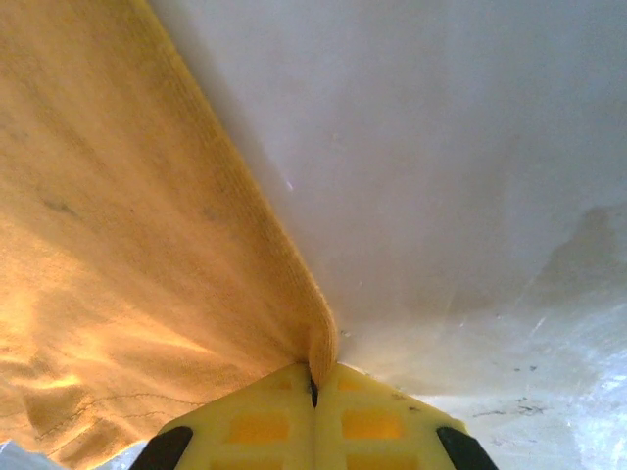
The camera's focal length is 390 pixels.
[request] Need to know the nearer one: the spot at pixel (254,288) or the spot at pixel (70,445). Tell me briefly.
[reply] The spot at pixel (254,288), it seems.
[request] please estimate depth for the spot at pixel (161,176)
Tell me briefly.
[reply] 0.072 meters, roughly.
[request] Estimate how far the spot at pixel (307,413) lies from the spot at pixel (70,445) in the physical scene. Tell me briefly.
[reply] ~0.134 meters
[request] What's the z-distance of the spot at pixel (307,413) from the camera? Tell me briefly.
[reply] Depth: 0.068 meters.
[request] Tell me the distance from the viewpoint to the spot at pixel (492,299). Tell me briefly.
[reply] Estimated at 0.072 meters.
[request] What depth does the camera see the spot at pixel (66,66) at? Tell me briefly.
[reply] It's 0.063 meters away.
[request] What distance separates the spot at pixel (152,187) from the camera? Tell me briefly.
[reply] The camera is 0.075 meters from the spot at pixel (152,187).
